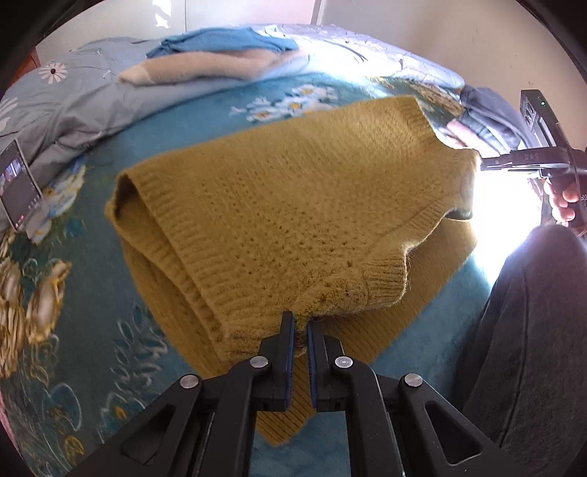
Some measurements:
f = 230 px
[INFO] distance from camera to point (129, 244) (mm): 153
[INFO] point (146, 376)–point (465, 189) distance (mm): 331
[INFO] 3D dist point (129, 244) to point (402, 144) (mm): 276
[INFO] true distance point (281, 410) to point (172, 302) (mm): 113
[INFO] point (402, 144) distance from viewpoint (mm): 197
[INFO] point (281, 410) camera range (mm): 65
[INFO] deeper of point (465, 189) and point (172, 302): point (465, 189)
[INFO] sensor-to-point (170, 292) distance (mm): 142
